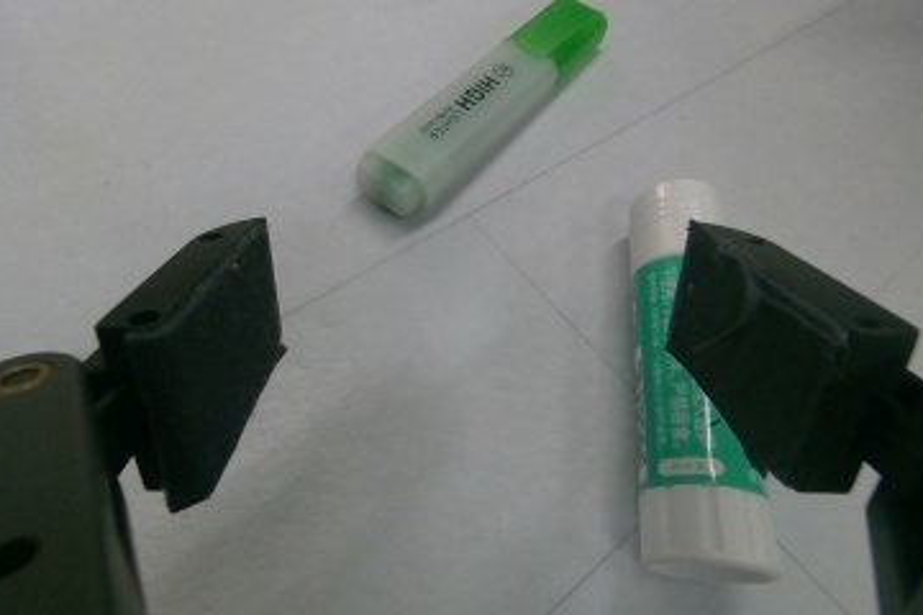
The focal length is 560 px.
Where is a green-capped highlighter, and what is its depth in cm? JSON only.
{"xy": [421, 160], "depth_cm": 15.9}
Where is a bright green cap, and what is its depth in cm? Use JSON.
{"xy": [560, 34], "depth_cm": 19.6}
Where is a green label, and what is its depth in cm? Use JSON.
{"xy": [693, 452], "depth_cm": 11.2}
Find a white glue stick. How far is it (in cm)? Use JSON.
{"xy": [703, 511], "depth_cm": 10.7}
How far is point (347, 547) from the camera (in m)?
0.119
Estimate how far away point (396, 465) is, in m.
0.129
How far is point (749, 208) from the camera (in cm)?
18.0
